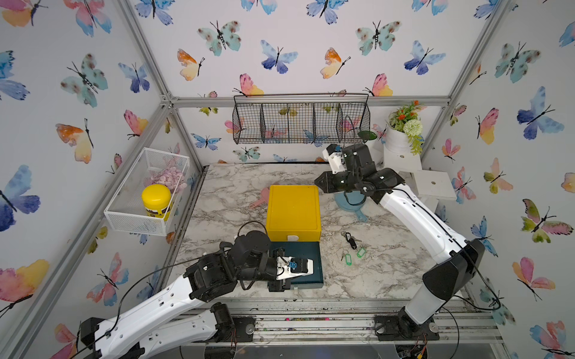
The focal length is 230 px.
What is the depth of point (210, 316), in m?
0.636
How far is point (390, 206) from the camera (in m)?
0.525
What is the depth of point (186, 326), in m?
0.574
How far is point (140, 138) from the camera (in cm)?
78.3
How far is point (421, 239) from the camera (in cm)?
49.2
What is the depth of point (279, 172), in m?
1.215
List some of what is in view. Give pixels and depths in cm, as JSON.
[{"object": "key with black tag", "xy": [352, 241], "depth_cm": 95.9}, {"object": "pink flower bunch", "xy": [172, 177], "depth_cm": 70.4}, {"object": "aluminium base rail", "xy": [279, 322], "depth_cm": 78.3}, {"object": "white pot with flowers", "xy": [404, 134], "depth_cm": 86.7}, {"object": "yellow lidded jar", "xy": [157, 199], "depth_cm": 64.2}]
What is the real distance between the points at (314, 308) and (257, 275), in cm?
41.9
